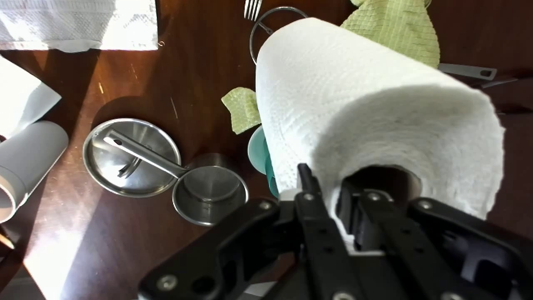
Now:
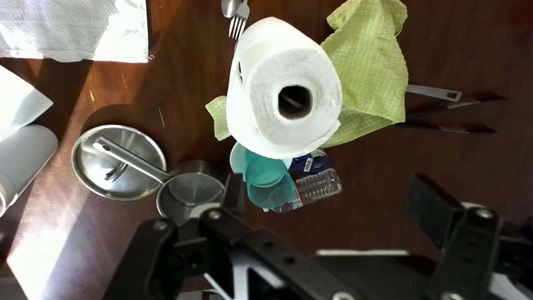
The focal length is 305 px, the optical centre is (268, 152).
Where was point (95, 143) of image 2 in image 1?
[107, 137]
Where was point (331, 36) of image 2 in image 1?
[355, 13]
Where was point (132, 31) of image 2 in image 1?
[140, 16]
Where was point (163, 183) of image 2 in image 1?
[178, 178]
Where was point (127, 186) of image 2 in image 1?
[141, 183]
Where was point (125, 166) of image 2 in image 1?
[139, 161]
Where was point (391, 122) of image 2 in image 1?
hidden
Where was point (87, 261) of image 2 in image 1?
[104, 261]
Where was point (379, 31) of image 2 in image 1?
[408, 3]
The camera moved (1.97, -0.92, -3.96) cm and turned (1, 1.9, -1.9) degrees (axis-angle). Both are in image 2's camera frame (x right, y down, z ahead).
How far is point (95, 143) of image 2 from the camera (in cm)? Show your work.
In image 1: (107, 137)
Lens distortion: small
Corrected for the turn = (107, 137) rotated by (-1, -1.9, 1.9) degrees = (94, 137)
Disparity in y = 137 - 143 = -6 px, too small to triangulate
Depth by eye ≈ 52.7 cm
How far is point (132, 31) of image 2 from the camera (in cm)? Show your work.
In image 1: (140, 16)
Lens distortion: small
Corrected for the turn = (140, 16) rotated by (-1, -1.9, 1.9) degrees = (134, 16)
Disparity in y = 16 - 31 = -15 px
Pixels from centre = 16 - 152 = -136 px
Depth = (focal length × move down - pixels from centre × move ahead) / disparity = (305 × (-0.92) - (-136) × (-3.96)) / (-15) = (-280.6 - 538.56) / (-15) = -819.16 / (-15) = 54.6 cm
